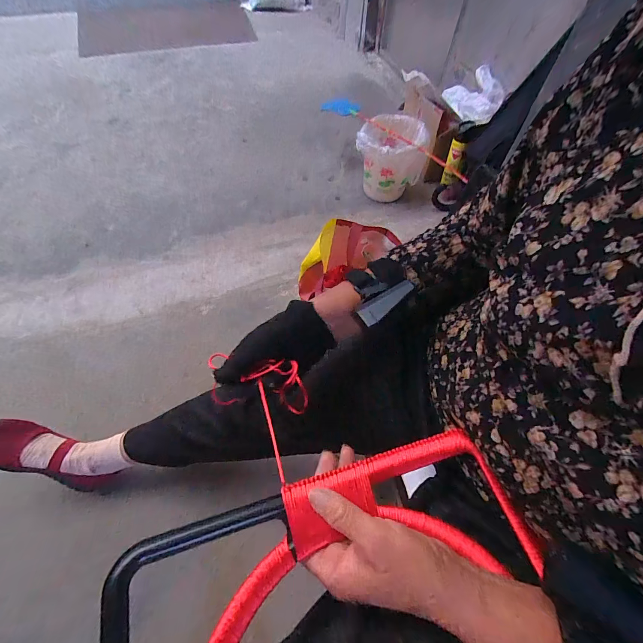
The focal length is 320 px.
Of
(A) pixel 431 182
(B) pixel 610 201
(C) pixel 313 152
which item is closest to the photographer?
(B) pixel 610 201

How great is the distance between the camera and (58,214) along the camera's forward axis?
123.3cm

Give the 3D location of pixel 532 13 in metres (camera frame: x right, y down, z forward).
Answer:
(0.613, -0.897, 0.941)

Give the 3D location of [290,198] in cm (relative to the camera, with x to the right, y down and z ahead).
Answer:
(-12.4, -49.6, 130.7)

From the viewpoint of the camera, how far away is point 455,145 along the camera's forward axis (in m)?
1.076

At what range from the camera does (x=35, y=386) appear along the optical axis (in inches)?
32.28

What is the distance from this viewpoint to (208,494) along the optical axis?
75.1 cm

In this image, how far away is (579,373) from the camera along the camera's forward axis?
0.621 feet

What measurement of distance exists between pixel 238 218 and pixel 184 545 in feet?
3.869

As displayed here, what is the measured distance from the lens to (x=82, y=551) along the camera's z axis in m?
0.657

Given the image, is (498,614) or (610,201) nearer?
(610,201)

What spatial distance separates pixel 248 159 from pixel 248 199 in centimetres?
21.2

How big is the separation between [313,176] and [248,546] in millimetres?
1271

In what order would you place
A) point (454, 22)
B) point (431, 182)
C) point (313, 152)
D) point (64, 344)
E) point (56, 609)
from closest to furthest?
1. point (56, 609)
2. point (64, 344)
3. point (431, 182)
4. point (313, 152)
5. point (454, 22)

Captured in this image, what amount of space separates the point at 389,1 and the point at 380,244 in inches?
58.74

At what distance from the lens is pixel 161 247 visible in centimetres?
115.7

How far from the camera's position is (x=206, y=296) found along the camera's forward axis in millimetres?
1013

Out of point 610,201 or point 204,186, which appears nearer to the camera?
point 610,201

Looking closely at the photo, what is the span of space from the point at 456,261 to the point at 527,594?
11.53 inches

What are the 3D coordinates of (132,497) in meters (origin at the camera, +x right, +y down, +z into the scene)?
(-0.414, 0.387, 0.710)

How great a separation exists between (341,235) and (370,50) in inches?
61.86

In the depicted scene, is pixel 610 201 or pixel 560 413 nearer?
pixel 610 201

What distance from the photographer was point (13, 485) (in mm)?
704
